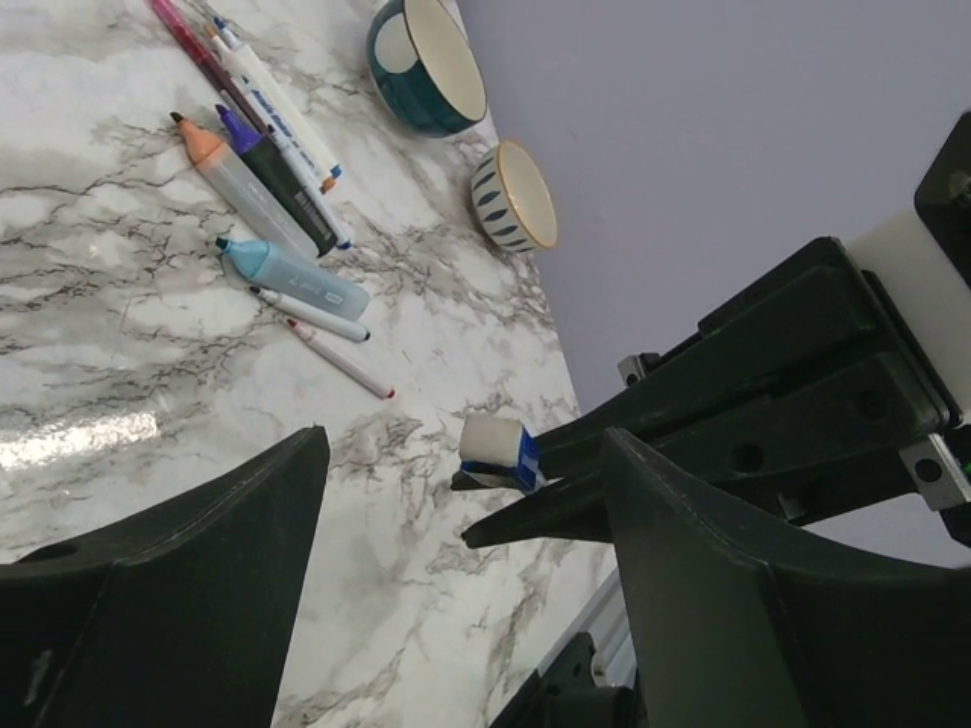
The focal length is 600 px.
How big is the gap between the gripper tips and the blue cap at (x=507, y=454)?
0.013 m
